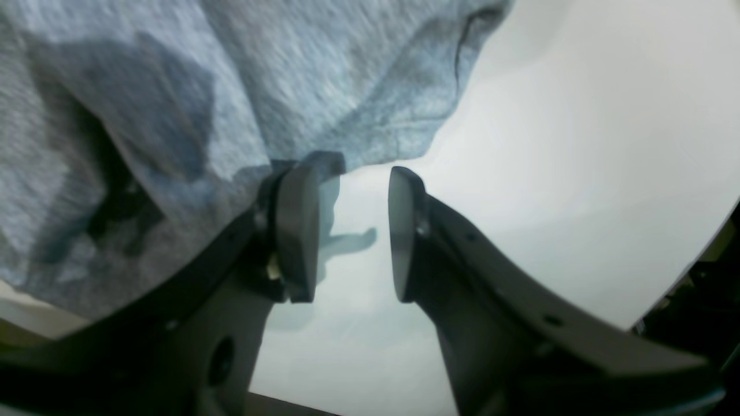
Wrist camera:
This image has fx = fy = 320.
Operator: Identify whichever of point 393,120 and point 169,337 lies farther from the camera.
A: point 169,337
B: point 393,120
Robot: B
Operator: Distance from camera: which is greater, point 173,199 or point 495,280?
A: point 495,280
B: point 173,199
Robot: B
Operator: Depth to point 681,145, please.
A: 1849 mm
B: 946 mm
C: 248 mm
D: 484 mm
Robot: C
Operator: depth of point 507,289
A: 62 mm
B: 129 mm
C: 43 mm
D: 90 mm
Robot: A
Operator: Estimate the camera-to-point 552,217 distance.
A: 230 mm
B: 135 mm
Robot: A
